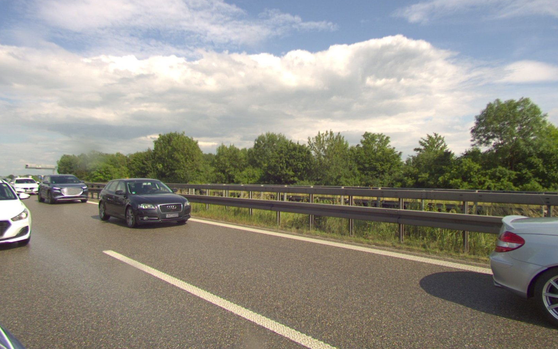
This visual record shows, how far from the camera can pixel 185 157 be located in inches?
2914

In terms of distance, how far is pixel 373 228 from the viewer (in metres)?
8.60

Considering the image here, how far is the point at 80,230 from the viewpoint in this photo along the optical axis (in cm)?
944

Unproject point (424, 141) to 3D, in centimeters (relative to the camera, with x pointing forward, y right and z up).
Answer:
(4559, 1952, 435)

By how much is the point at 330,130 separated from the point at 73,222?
3526 centimetres

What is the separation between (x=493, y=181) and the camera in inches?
1103

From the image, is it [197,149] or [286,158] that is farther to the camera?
[197,149]

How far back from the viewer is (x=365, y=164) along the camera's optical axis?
4149 centimetres

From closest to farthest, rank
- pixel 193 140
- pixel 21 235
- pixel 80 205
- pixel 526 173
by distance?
pixel 21 235 < pixel 80 205 < pixel 526 173 < pixel 193 140

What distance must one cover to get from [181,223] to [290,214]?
11.3 ft

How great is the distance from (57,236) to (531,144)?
32.7 m

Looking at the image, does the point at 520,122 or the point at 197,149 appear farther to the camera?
the point at 197,149

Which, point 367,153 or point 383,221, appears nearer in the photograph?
point 383,221

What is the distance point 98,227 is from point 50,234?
135 cm

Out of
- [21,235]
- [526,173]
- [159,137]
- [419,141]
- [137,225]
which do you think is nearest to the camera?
[21,235]

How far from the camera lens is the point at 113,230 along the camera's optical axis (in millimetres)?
9204

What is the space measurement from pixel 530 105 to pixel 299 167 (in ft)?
82.7

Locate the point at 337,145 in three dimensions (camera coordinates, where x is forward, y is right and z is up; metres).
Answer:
(44.65, 7.63, 3.71)

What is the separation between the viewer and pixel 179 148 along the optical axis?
66.2 metres

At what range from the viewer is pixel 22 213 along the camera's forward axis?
7355mm

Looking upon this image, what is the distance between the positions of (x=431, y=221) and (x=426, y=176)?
27523mm

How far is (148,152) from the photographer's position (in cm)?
7612

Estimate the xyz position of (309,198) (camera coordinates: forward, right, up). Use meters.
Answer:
(10.70, 0.97, -0.73)
